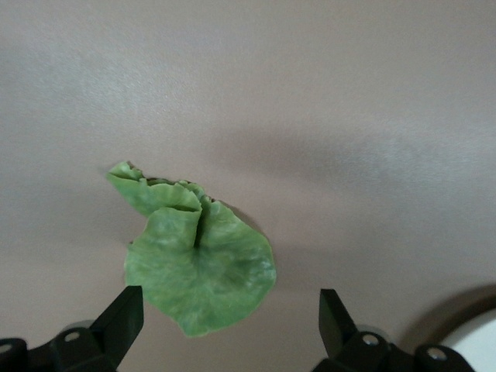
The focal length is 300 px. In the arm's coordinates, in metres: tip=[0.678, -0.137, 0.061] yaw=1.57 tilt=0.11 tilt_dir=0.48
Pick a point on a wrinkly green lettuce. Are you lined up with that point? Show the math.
Wrinkly green lettuce: pixel (202, 266)
Where the gripper would land: (232, 259)
Gap right in the picture ≈ -0.023 m
Gap up in the picture ≈ -0.006 m
Picture right, in the arm's axes = (cos(yaw), sin(yaw)) = (cos(1.57), sin(1.57)) = (0.001, 1.000)
Picture up, in the arm's axes = (-sin(yaw), cos(yaw)) = (-1.000, 0.001)
Move = gap right × picture right + gap up × picture up = -0.023 × (0.001, 1.000) + (-0.006) × (-1.000, 0.001) = (0.006, -0.023) m
New position = tip + move = (0.678, -0.137) + (0.006, -0.023) = (0.684, -0.160) m
Length of the move = √(0.006² + (-0.023)²) = 0.024 m
Lined up (within 0.02 m)? 0.024 ≥ 0.02, so no
